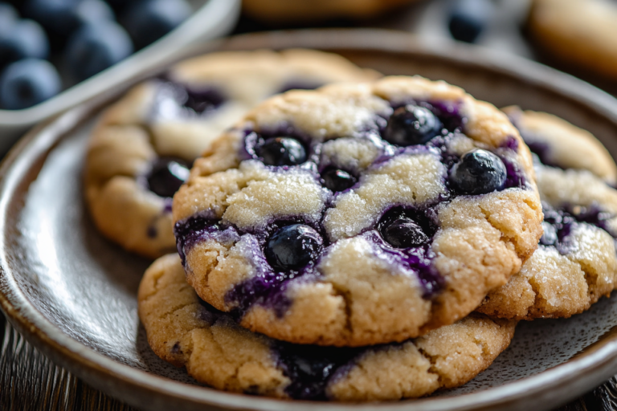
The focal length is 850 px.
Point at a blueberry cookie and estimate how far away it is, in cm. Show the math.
Location: (306, 364)
Endpoints: (145, 328), (486, 367)
Size in the image = sqrt((486 - 145)^2 + (367 - 328)^2) = 343 px
True size: about 7.3 cm
Distance from the camera = focal length * true size / size in the image = 850 * 7.3 / 343 = 18.1 cm
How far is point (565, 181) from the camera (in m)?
0.212
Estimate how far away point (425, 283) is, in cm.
17.4
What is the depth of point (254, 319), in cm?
17.6
